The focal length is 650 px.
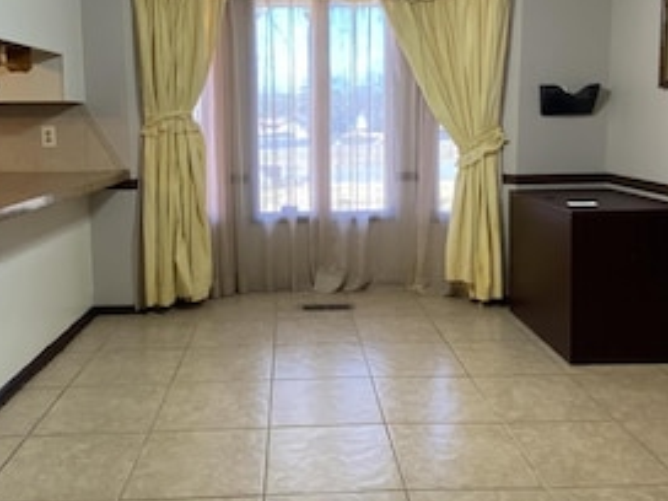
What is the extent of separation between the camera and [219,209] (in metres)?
4.28

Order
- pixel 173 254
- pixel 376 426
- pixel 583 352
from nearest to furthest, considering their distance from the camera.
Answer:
pixel 376 426
pixel 583 352
pixel 173 254

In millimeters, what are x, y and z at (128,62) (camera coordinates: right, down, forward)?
(-1240, -1148, 3789)

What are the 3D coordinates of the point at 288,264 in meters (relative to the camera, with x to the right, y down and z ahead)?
(-0.32, 0.06, 4.48)

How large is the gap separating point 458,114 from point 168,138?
1812 mm

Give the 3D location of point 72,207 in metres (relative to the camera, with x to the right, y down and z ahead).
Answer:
(-1.50, -0.27, 3.68)

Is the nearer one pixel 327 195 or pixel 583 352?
pixel 583 352

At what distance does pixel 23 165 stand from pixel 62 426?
1821 millimetres

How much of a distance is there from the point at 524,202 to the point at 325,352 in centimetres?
146

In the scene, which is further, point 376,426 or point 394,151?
point 394,151

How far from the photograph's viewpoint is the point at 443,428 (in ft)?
8.74

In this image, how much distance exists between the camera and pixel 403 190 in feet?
14.4

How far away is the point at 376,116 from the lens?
4291mm

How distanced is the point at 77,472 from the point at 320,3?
10.0 ft

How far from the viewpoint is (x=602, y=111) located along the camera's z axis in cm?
399

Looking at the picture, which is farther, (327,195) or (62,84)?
(327,195)

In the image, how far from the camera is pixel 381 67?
13.9ft

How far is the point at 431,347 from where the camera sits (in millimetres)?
3524

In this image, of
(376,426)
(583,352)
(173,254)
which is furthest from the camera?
(173,254)

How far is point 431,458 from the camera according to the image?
2.45 metres

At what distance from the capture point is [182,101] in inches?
152

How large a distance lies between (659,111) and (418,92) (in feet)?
4.76

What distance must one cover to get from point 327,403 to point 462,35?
242 centimetres
